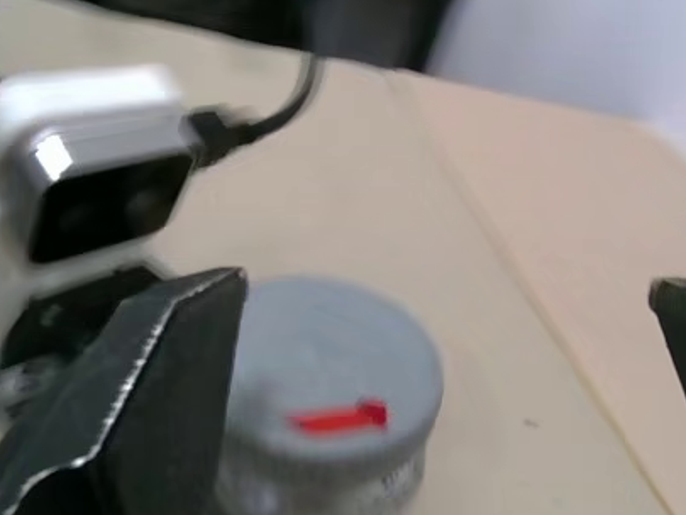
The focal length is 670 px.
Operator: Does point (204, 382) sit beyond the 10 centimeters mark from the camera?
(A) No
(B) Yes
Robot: A
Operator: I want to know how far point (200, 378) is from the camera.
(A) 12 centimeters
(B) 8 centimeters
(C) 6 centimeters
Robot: B
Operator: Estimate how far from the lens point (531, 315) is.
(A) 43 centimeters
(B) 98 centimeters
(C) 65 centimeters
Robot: A
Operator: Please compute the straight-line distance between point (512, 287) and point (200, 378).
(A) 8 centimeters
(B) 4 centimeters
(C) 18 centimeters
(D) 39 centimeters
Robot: D
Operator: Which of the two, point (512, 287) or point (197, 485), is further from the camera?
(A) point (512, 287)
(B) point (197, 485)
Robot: A
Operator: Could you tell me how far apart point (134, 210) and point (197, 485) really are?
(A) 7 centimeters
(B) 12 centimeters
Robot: B
